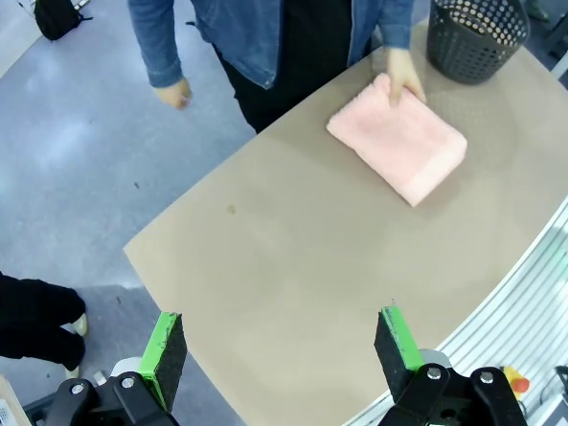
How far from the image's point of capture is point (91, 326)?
1630 mm

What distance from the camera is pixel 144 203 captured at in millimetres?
1751

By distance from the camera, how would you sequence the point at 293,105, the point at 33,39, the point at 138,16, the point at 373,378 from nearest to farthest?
1. the point at 138,16
2. the point at 373,378
3. the point at 293,105
4. the point at 33,39

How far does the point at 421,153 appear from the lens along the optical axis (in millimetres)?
662

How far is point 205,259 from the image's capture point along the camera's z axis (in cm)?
72.0

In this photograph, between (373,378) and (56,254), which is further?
(56,254)

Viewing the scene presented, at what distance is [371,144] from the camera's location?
68.3 cm

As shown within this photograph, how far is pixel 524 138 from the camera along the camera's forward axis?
2.317 ft

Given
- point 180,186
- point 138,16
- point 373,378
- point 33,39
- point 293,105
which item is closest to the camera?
point 138,16

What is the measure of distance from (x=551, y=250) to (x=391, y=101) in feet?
2.036

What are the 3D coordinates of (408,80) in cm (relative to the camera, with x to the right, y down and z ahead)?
(27.0, -28.8, 68.6)

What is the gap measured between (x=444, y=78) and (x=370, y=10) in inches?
10.68

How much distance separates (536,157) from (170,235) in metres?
0.898

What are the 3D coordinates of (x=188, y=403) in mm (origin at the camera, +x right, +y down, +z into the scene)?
(-477, 945, 1504)

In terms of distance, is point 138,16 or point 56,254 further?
point 56,254

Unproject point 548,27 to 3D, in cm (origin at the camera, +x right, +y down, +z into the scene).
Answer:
(199.1, -141.9, 179.1)

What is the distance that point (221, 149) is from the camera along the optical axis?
176.5cm

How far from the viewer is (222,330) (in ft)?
2.226

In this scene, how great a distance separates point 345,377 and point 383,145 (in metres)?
0.471

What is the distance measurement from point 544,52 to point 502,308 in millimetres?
2110

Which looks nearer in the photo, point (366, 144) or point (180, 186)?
point (366, 144)

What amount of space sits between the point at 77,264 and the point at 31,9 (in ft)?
7.550

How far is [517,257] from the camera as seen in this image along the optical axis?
642mm
